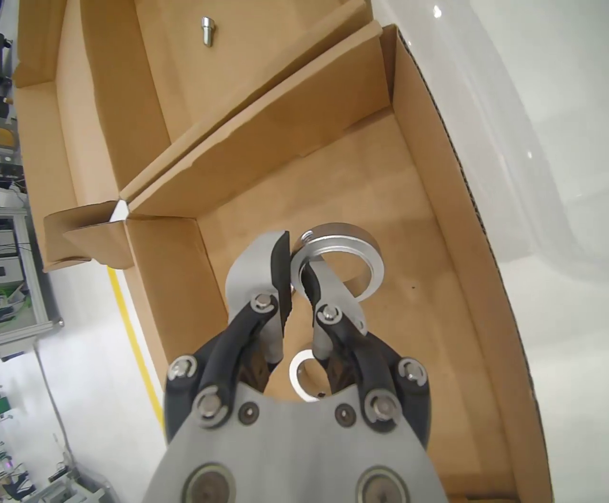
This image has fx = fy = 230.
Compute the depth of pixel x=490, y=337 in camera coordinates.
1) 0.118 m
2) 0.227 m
1)
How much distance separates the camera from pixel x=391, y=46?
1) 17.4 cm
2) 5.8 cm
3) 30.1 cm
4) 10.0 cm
4)
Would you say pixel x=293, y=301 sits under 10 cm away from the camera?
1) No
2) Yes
1)
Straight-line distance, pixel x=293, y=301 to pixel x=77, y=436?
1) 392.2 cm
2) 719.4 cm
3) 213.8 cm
1)
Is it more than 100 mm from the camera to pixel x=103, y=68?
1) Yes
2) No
1)
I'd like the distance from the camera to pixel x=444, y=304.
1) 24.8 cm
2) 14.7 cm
2)
